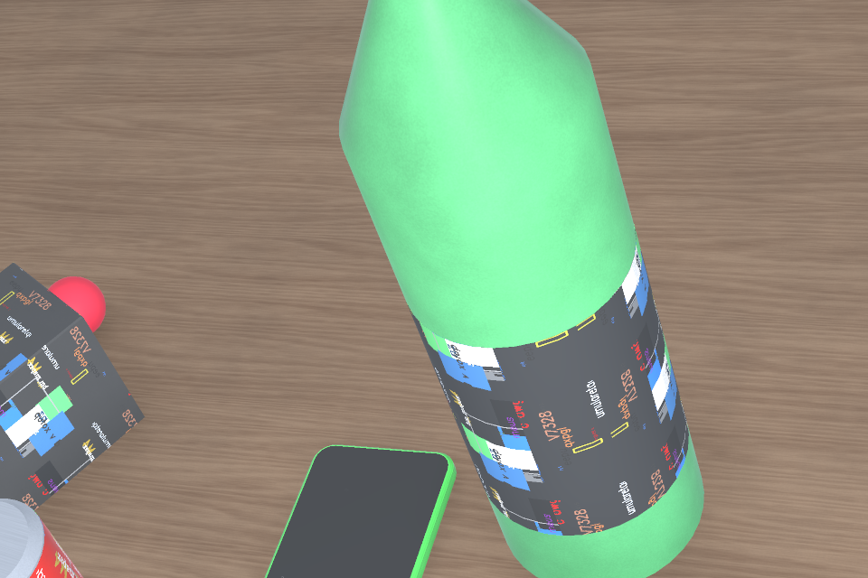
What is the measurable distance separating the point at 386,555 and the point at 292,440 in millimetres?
96

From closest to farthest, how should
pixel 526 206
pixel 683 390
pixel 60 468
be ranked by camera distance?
pixel 526 206 < pixel 683 390 < pixel 60 468

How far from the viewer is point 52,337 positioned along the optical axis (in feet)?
2.613

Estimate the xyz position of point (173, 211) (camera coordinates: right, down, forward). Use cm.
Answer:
(-14.4, -4.3, 95.7)

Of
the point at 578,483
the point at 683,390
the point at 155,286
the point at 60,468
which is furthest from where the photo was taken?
the point at 155,286

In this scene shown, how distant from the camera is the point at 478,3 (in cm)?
54.1

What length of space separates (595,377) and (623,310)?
1.07 inches

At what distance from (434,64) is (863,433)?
0.964 feet

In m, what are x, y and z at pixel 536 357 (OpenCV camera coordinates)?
(0.036, 0.024, 0.611)

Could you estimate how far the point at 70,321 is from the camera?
0.801m

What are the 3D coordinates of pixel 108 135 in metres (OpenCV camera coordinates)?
(-0.192, -0.090, 1.022)

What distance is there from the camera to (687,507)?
709 millimetres

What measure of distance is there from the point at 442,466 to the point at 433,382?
0.193 feet

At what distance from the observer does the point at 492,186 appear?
55.3 centimetres

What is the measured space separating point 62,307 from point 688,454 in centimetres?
30.2

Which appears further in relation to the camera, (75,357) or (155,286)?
(155,286)

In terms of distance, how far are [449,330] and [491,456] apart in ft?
0.250

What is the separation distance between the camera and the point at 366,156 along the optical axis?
56.7 centimetres

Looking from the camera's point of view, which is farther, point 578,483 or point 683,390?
point 683,390

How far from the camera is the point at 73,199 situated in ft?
3.246

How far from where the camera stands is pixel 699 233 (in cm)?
83.8

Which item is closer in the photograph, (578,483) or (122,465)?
(578,483)

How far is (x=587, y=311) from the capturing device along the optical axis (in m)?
0.604
